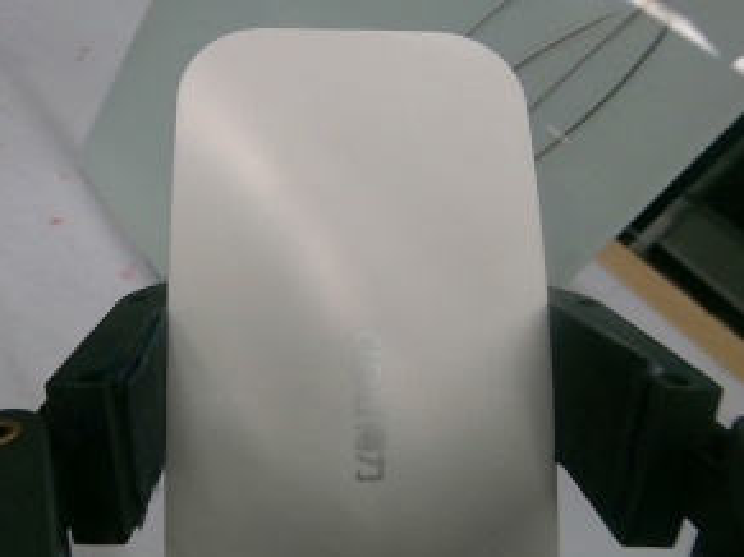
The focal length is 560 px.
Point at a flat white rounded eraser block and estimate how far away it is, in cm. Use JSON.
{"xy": [356, 318], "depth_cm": 8.8}
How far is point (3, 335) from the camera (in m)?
0.210
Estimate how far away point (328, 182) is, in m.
0.091
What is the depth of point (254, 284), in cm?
8.9
